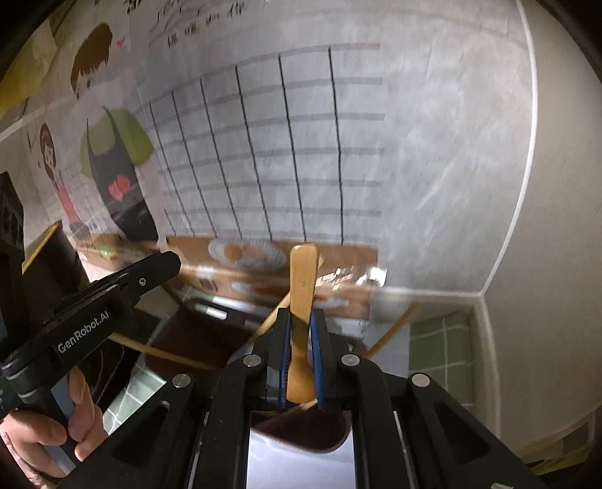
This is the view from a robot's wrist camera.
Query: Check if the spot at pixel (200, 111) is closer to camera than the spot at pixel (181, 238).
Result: Yep
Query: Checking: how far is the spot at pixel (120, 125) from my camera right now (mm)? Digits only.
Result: 207
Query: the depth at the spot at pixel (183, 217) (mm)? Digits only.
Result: 285
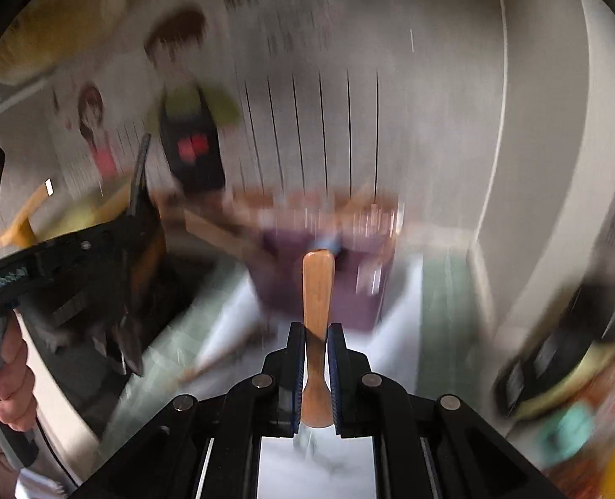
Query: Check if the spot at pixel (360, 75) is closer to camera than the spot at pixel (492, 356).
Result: Nope
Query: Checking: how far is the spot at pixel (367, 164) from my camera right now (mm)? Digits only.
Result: 381
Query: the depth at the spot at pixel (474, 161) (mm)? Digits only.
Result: 313
